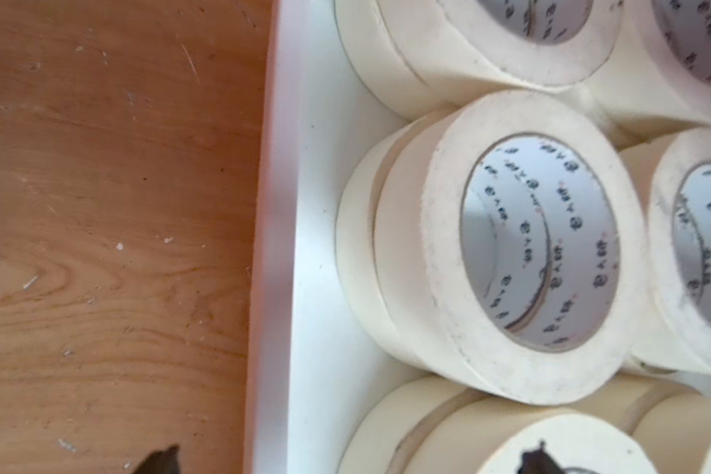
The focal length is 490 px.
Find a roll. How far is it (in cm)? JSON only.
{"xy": [507, 224], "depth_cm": 24.1}
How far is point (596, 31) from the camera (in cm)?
22.2
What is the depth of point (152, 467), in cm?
8.7
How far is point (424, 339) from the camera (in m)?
0.18
